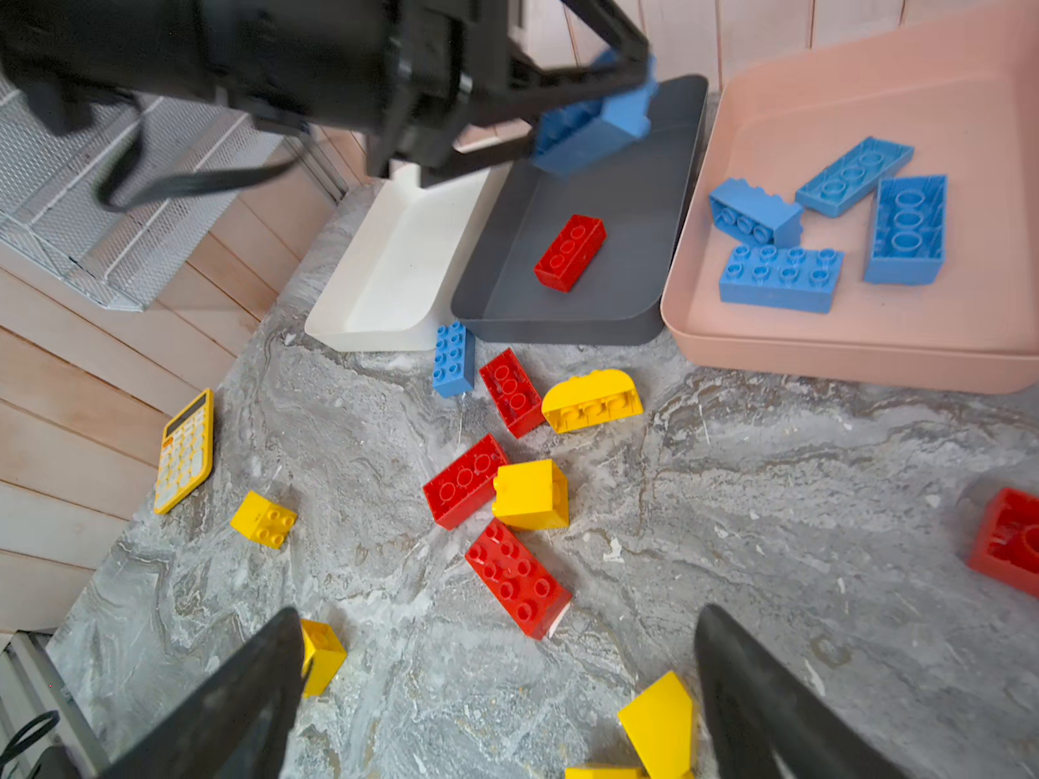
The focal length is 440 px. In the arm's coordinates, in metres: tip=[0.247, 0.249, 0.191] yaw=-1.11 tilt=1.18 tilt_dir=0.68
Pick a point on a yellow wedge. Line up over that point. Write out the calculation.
Yellow wedge: at (660, 722)
Going straight down, the gripper lands at: (641, 686)
Offset right in the picture ≈ 0.005 m
Offset up in the picture ≈ -0.013 m
Picture right, in the arm's axes = (cos(yaw), sin(yaw)) = (cos(-1.11), sin(-1.11)) = (0.445, -0.896)
Picture up, in the arm's axes = (-sin(yaw), cos(yaw)) = (0.896, 0.445)
Move = offset right · picture right + offset up · picture up = 0.005 · (0.445, -0.896) + (-0.013) · (0.896, 0.445) = (-0.009, -0.010) m
New position = tip + move = (0.247, 0.249) + (-0.009, -0.010) = (0.238, 0.239) m
Length of the move = √((-0.009)² + (-0.010)²) = 0.013 m
Lined up already (within 0.02 m)? 0.013 < 0.02, so yes
